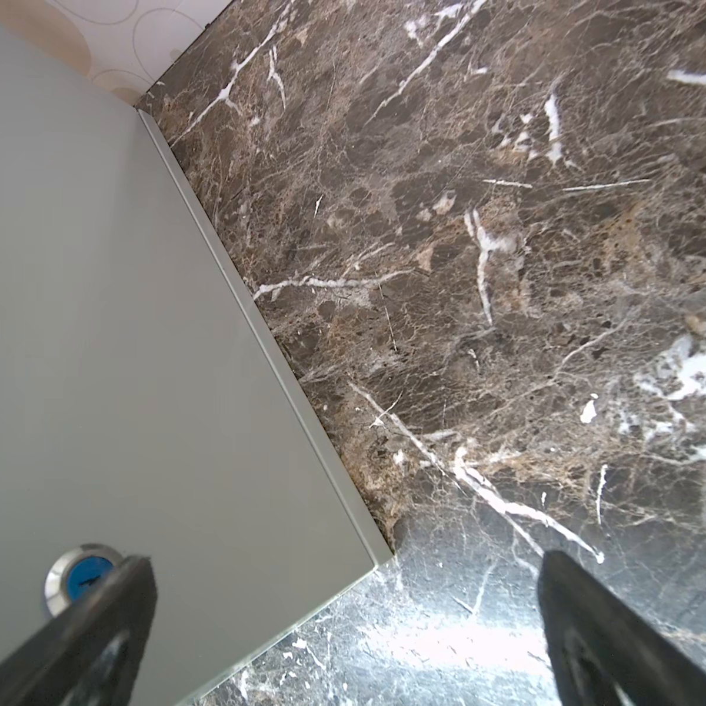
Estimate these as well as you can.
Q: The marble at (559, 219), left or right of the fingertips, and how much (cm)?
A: right 12.4 cm
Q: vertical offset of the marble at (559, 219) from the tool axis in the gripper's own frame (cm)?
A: up 4.9 cm
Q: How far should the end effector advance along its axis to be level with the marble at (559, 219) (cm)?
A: 16.8 cm
